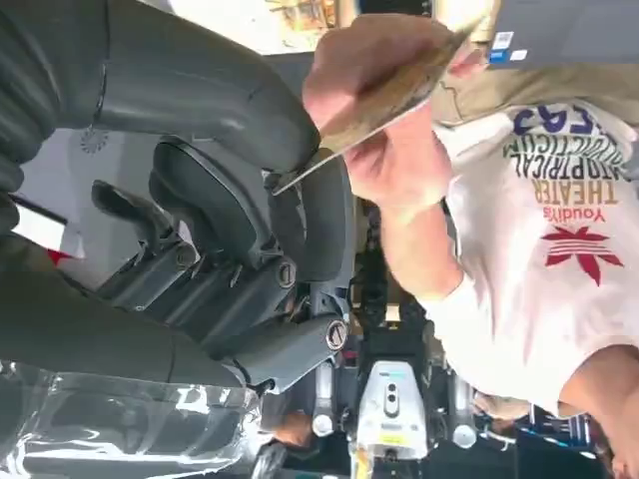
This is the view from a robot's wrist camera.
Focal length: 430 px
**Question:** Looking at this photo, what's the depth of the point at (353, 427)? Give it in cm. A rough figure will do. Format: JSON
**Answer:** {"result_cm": 181}

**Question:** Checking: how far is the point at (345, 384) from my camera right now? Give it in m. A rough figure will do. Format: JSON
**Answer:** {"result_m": 1.95}

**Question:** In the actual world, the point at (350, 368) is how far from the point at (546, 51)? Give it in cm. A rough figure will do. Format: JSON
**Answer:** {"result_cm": 166}

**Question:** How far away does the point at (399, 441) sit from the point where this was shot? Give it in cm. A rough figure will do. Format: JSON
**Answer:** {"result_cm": 173}

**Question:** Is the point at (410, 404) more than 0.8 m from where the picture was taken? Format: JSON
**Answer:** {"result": true}

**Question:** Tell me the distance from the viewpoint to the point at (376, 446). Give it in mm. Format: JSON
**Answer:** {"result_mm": 1748}

